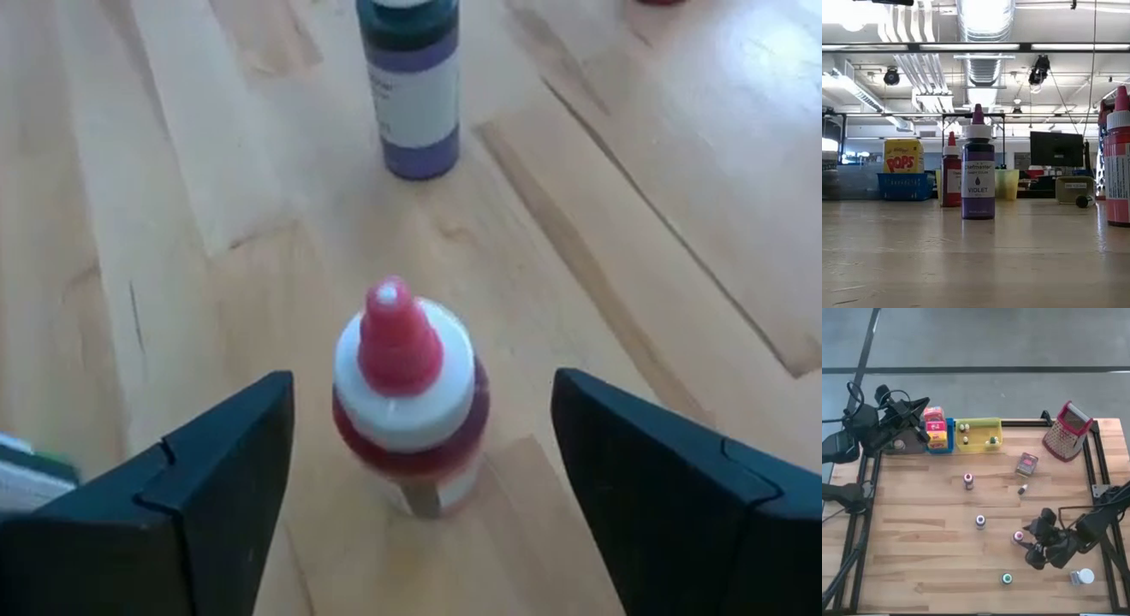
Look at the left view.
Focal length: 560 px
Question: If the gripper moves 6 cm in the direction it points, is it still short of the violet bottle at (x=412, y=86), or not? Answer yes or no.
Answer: yes

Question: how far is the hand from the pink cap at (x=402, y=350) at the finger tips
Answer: 24 mm

